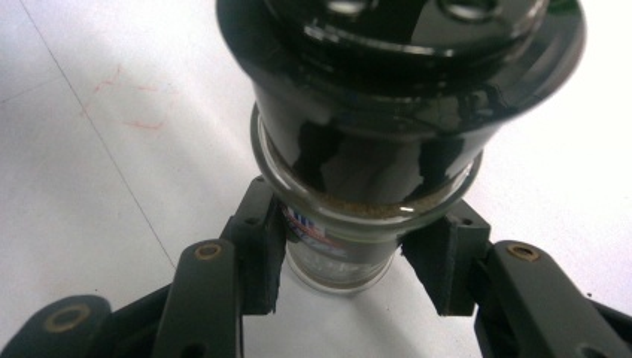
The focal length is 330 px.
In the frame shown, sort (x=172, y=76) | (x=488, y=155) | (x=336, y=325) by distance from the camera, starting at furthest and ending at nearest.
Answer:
(x=172, y=76) → (x=488, y=155) → (x=336, y=325)

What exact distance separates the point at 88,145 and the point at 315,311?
0.415ft

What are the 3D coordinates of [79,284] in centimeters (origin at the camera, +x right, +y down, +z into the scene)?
(-8.8, 4.0, 12.1)

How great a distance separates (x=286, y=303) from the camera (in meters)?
0.118

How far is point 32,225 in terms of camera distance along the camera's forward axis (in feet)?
0.429

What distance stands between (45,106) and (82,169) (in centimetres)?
4.6

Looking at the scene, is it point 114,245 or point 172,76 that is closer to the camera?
point 114,245

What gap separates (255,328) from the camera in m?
0.114

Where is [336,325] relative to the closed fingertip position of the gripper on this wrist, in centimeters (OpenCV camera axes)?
(-0.2, 4.6, 0.2)

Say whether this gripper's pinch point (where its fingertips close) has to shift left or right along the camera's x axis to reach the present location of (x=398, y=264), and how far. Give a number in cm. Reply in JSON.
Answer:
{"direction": "right", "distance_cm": 2.3}

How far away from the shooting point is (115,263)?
124 mm

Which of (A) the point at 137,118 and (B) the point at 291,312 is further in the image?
(A) the point at 137,118

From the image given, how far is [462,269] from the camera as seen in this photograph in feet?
0.229

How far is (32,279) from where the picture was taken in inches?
4.77

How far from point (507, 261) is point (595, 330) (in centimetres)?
1.7

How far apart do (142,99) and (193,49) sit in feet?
0.132

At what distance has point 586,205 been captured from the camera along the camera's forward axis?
13.7 cm

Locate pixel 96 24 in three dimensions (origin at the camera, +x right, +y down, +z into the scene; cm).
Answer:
(-12.8, -9.0, 18.7)

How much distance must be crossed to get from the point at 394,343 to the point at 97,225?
124 millimetres

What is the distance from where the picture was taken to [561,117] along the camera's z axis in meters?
0.159

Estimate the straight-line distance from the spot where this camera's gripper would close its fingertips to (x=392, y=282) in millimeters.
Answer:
40

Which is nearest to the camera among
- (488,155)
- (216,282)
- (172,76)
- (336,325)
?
(216,282)

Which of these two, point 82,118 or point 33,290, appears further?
point 82,118

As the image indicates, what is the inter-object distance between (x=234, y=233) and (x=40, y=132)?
0.471 feet

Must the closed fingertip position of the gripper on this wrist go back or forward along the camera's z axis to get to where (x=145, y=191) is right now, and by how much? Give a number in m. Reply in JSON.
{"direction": "forward", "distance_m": 0.026}

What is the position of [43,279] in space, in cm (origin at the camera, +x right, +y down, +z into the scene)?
(-10.2, 3.8, 12.1)

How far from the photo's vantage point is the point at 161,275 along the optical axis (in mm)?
122
